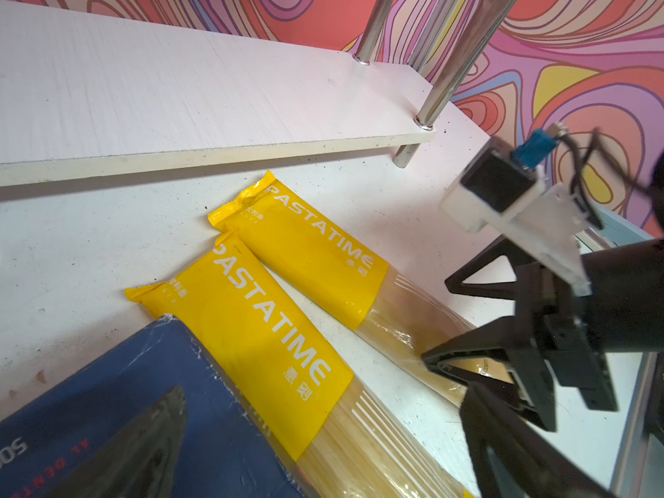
Of the surface at column 203, row 29 and the surface at column 524, row 26, which lies nearer to the camera?
Answer:
Pretty sure it's the surface at column 203, row 29.
If I'm looking through this camera, how far away is the surface at column 83, row 72? (Unit: millimetres)
Answer:
215 mm or so.
how far apart the surface at column 524, row 26 and the surface at column 439, row 317
(Unit: millimetres)
Answer:
I get 702 mm.
Looking at this photo, would you say the surface at column 439, row 317 is nearer to the camera than the surface at column 499, row 212?
Answer:
no
Tell me how far into the scene the surface at column 97, row 98 sits, measured from the camera. (Unit: millimetres)
Answer:
It's about 205 mm away.
depth from camera for the surface at column 530, row 115
(Unit: millimetres)
Answer:
About 648 mm from the camera.
What is the Euclidean distance between the surface at column 97, row 98 and the surface at column 530, row 115? (Unit: millimetres)
Answer:
roughly 792 mm
